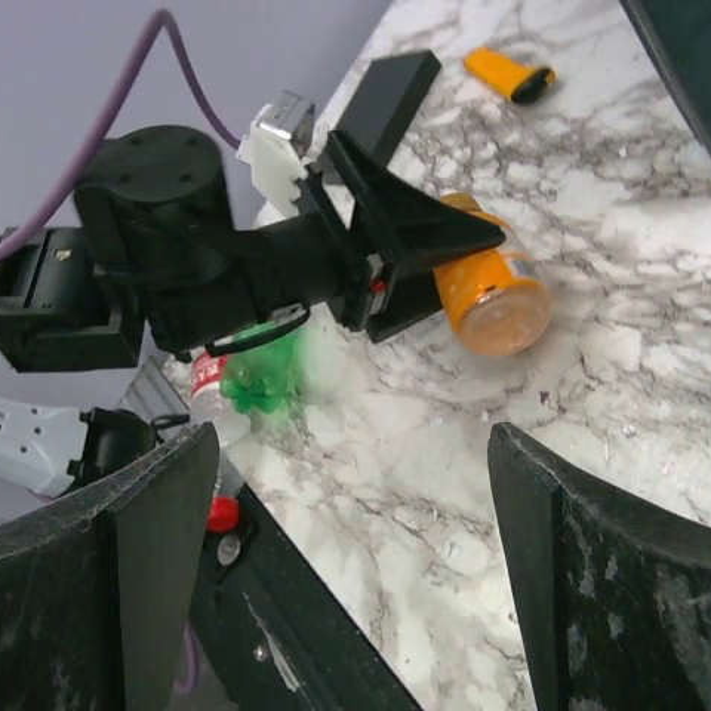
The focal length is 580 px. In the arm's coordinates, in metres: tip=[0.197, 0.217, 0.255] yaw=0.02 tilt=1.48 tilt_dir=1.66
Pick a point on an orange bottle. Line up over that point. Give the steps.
Orange bottle: pixel (495, 295)
Where the gripper would land: (648, 588)
Gap right in the image ≈ -0.018 m
Gap up in the image ≈ 0.149 m
Image right, in the arm's axes = (cos(yaw), sin(yaw)) = (cos(0.02), sin(0.02)) = (1.000, 0.020)
Image up, in the arm's axes = (-sin(yaw), cos(yaw)) = (-0.020, 1.000)
Move = gap right × image right + gap up × image up = -0.018 × (1.000, 0.020) + 0.149 × (-0.020, 1.000) = (-0.021, 0.149) m
Target = tip + move = (0.197, 0.217) + (-0.021, 0.149) = (0.176, 0.366) m
Length of the move = √((-0.021)² + 0.149²) = 0.150 m
Lined up before moving (within 0.02 m)? 0.150 ≥ 0.02, so no
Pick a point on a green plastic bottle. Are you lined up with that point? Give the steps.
Green plastic bottle: pixel (258, 381)
Where the gripper would land: (648, 588)
Gap right in the image ≈ -0.276 m
Gap up in the image ≈ 0.213 m
Image right, in the arm's axes = (cos(yaw), sin(yaw)) = (cos(0.02), sin(0.02)) = (1.000, 0.020)
Image up, in the arm's axes = (-sin(yaw), cos(yaw)) = (-0.020, 1.000)
Move = gap right × image right + gap up × image up = -0.276 × (1.000, 0.020) + 0.213 × (-0.020, 1.000) = (-0.280, 0.207) m
Target = tip + move = (0.197, 0.217) + (-0.280, 0.207) = (-0.083, 0.424) m
Length of the move = √((-0.280)² + 0.207²) = 0.348 m
Lined up (within 0.02 m)? 0.348 ≥ 0.02, so no
